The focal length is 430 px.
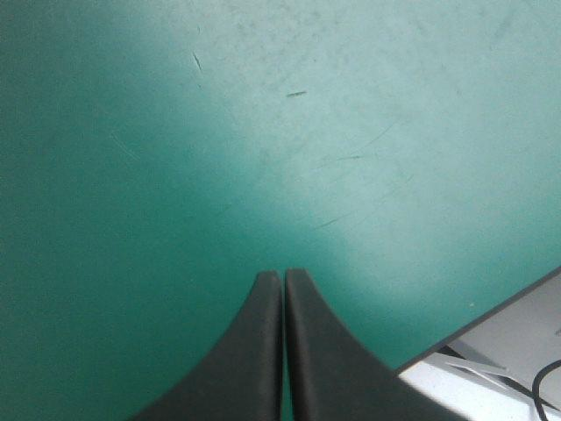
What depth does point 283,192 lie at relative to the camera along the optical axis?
0.20 metres

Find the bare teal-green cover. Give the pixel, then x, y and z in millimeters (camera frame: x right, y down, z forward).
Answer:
(264,131), at (-6, -28, 210)

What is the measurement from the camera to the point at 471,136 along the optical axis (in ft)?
0.67

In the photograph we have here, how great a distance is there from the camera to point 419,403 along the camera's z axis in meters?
0.06

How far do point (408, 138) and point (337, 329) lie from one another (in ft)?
0.46

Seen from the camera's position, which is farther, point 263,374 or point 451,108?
point 451,108

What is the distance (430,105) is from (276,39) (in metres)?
0.08

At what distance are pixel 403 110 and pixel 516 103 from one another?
2.04 inches

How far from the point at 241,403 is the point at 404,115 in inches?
6.78

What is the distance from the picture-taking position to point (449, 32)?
20.9 cm

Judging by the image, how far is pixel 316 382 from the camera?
67 millimetres

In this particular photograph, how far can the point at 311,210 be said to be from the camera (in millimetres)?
205

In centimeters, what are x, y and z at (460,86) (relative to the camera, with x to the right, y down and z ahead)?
(8.7, -4.9, 20.7)

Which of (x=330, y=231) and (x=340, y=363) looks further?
(x=330, y=231)

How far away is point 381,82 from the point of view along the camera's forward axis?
0.21 m

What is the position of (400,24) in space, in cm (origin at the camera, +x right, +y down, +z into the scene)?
(6.0, -8.0, 21.1)

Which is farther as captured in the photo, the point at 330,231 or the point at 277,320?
the point at 330,231

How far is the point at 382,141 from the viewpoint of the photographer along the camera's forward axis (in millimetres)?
206
